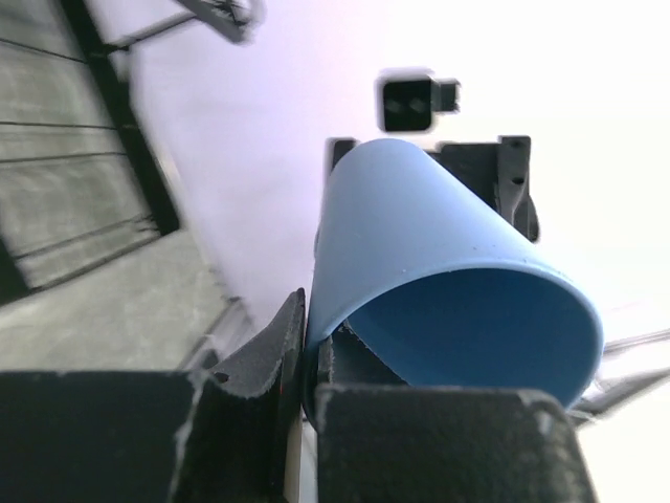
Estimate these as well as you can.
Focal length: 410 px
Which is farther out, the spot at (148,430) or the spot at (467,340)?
the spot at (467,340)
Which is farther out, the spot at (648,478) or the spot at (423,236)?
the spot at (648,478)
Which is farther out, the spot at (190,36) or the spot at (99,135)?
the spot at (190,36)
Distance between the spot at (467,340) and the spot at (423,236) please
about 7.4 centimetres
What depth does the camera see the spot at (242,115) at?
about 76.0 centimetres
